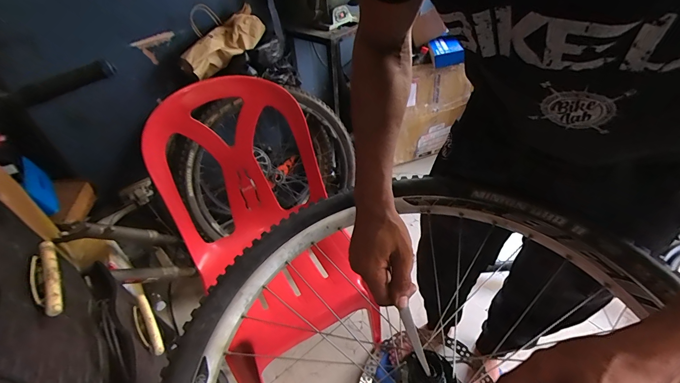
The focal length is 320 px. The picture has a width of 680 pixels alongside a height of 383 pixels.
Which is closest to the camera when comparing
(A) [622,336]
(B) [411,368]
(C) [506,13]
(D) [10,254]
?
(C) [506,13]

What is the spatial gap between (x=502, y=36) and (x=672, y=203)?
1.195 ft

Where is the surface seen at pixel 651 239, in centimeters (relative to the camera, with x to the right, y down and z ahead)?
(42.3, 6.6, 43.9)

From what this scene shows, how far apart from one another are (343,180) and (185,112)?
70.3 centimetres

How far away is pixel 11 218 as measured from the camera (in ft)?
1.576

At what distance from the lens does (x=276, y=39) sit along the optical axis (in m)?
1.119

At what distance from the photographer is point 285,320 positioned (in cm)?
75.4

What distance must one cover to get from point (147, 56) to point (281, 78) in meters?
0.439

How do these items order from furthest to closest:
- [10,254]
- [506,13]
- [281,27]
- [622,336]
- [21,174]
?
[281,27], [21,174], [10,254], [622,336], [506,13]

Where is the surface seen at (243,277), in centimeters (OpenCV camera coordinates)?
(-15.5, 13.8, 51.9)

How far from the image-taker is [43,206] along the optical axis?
0.824 meters

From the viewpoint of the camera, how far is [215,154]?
2.722ft

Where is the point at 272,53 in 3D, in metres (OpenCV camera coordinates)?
(-0.234, -0.475, 1.117)

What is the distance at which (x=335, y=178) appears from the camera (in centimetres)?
148.2

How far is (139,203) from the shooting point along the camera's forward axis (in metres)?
1.266

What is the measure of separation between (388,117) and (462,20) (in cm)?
18.3

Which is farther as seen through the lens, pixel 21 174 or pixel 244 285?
pixel 21 174

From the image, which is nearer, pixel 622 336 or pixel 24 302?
pixel 622 336

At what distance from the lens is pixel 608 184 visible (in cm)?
41.1

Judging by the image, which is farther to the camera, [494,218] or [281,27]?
[281,27]

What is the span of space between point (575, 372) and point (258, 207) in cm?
80.8

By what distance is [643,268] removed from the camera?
1.350ft

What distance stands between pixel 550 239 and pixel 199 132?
767mm
